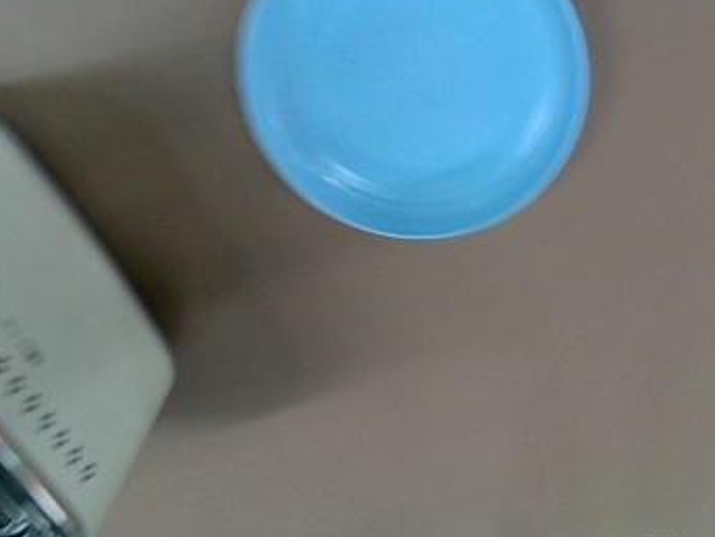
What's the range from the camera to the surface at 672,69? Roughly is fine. approximately 46 centimeters
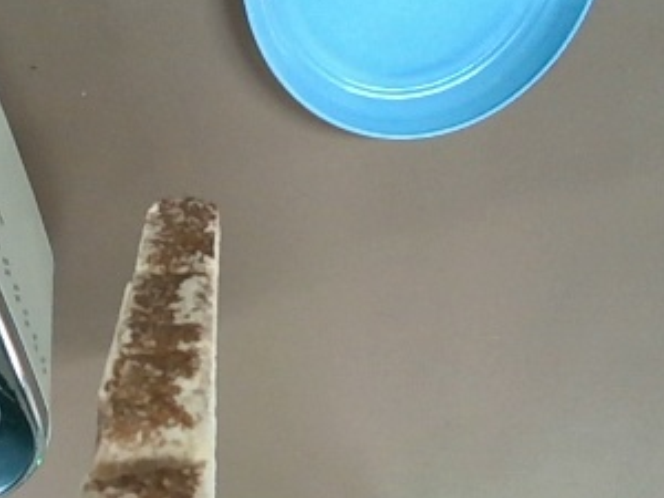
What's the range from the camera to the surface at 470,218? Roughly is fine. approximately 58 centimeters
